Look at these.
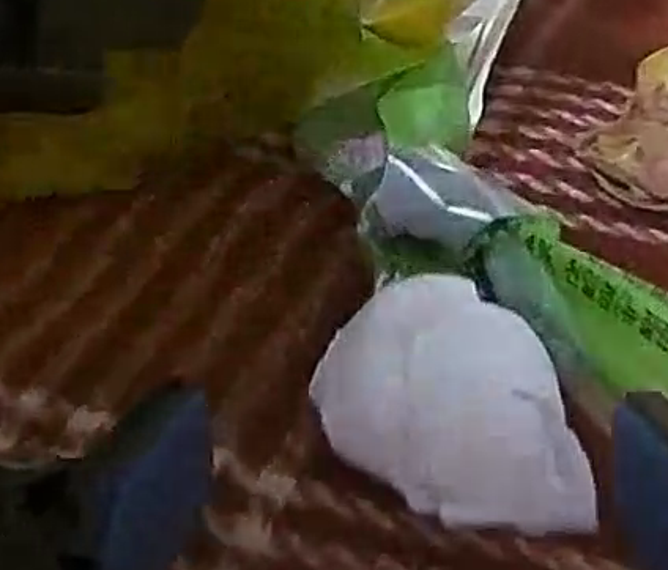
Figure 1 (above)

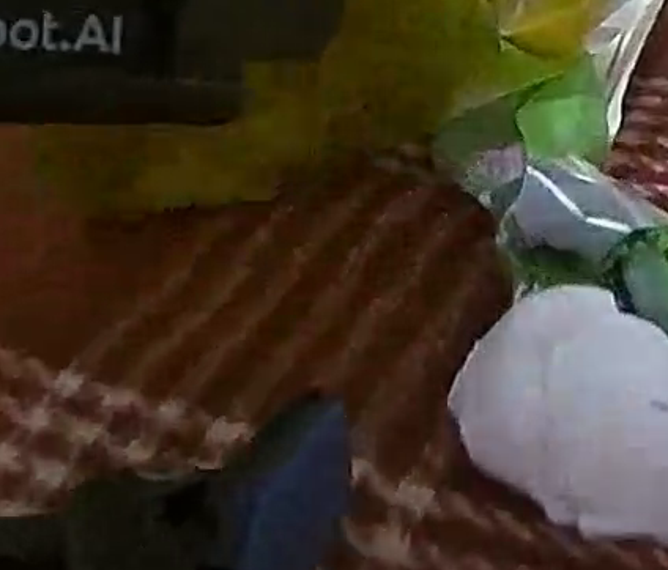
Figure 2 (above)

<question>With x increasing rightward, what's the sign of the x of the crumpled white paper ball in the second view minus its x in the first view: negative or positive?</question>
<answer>Positive.</answer>
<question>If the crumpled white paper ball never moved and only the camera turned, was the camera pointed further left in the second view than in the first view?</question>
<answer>Yes.</answer>
